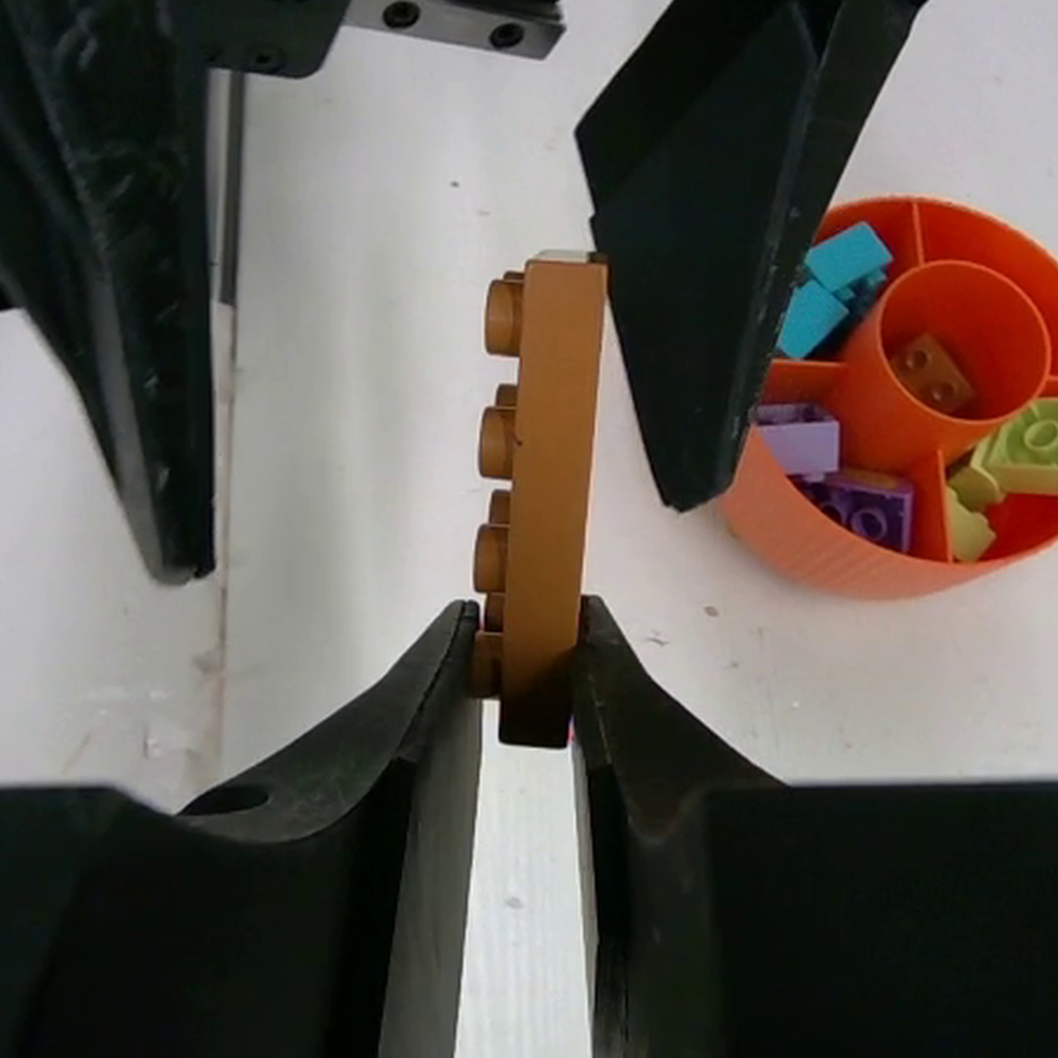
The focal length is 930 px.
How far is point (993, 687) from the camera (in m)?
0.40
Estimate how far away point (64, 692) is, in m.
0.37
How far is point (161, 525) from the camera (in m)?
0.11
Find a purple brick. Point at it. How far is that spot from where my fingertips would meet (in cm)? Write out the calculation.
Where the fingertips would meet: at (529, 621), depth ≈ 14.9 cm
Purple brick: at (868, 504), depth ≈ 34.4 cm
Ahead = object depth − fingertip depth = 34.4 − 14.9 = 19.5 cm
Right of the fingertips ≈ 11.9 cm
Down from the fingertips ≈ -1.8 cm
Distance = √(ahead² + right² + down²) = √(19.5² + 11.9² + (-1.8)²) = 22.9 cm
